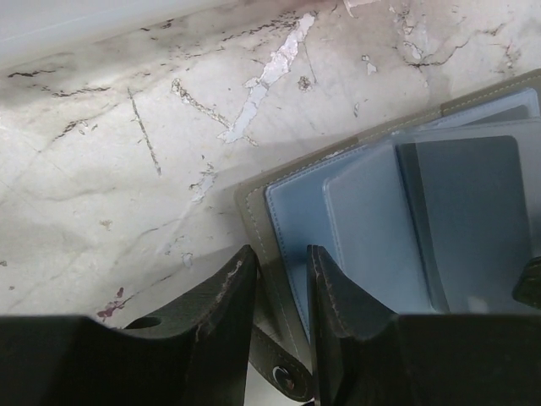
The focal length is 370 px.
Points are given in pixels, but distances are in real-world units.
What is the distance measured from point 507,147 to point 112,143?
0.14m

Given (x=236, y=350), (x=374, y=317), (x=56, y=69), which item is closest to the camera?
(x=374, y=317)

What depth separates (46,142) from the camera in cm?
13.3

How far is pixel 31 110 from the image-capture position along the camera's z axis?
131mm

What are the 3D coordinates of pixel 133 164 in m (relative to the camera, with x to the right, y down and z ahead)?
(-0.050, -0.014, 0.140)

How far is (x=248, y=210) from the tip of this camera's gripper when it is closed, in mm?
23

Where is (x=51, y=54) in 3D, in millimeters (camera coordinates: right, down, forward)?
(-73, -50, 129)

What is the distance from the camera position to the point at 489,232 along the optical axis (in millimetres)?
125

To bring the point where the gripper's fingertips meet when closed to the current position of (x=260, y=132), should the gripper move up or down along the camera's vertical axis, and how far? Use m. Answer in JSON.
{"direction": "up", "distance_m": 0.049}

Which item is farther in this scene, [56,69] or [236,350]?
[56,69]

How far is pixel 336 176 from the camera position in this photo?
15.1 cm

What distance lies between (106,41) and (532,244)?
16.1 centimetres

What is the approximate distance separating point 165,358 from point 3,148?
120mm

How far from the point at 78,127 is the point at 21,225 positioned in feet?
0.13

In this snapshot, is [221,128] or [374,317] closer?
[374,317]

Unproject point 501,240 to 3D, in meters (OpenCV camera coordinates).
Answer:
(0.082, 0.013, 0.122)

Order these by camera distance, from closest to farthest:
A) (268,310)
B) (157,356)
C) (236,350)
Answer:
(157,356) → (236,350) → (268,310)

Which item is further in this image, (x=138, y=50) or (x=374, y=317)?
(x=138, y=50)

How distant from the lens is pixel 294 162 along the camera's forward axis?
0.502 feet

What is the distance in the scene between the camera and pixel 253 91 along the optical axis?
0.14 metres

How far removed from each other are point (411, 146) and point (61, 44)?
5.31 inches

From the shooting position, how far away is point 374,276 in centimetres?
15.4

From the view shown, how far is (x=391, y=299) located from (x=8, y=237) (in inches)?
5.90

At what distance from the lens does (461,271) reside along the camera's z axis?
14.2 cm

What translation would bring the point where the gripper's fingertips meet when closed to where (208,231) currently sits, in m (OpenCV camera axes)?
(-0.030, -0.009, 0.001)

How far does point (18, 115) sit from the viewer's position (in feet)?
0.43

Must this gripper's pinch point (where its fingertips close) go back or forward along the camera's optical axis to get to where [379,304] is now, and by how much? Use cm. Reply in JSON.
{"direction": "back", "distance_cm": 6.5}
